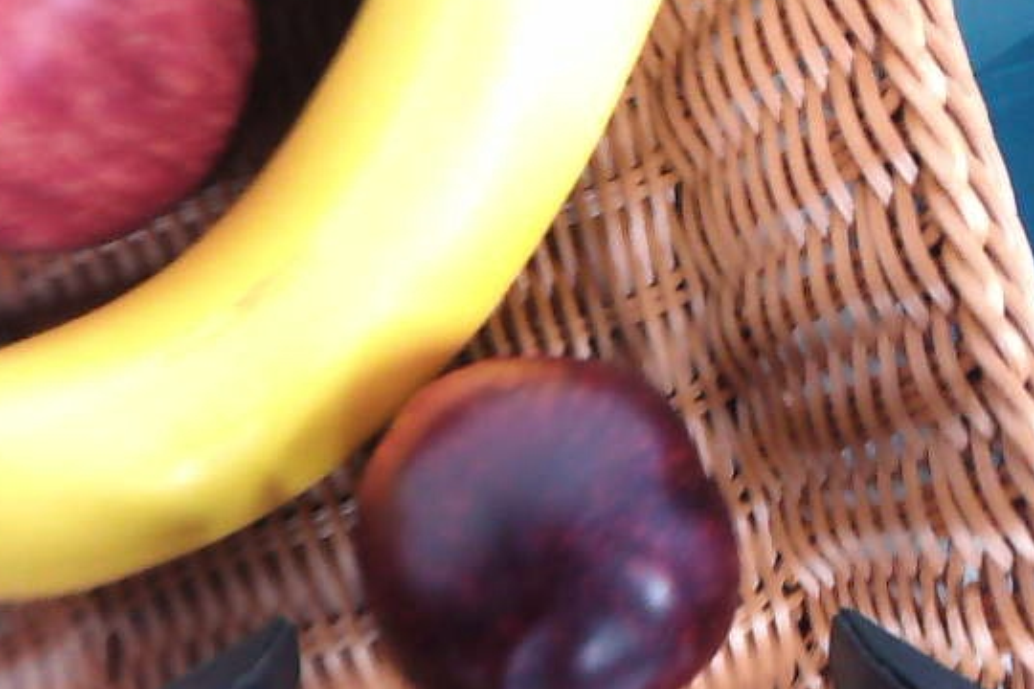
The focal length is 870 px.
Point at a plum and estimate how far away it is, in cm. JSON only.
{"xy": [550, 542], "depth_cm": 11.4}
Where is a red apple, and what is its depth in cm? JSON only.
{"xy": [85, 94], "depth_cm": 11.5}
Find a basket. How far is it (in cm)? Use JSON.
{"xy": [862, 351], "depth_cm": 14.8}
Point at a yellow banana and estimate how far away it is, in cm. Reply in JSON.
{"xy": [265, 333], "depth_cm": 13.1}
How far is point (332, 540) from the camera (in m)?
0.172
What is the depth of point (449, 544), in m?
0.120
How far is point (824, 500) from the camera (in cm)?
16.6
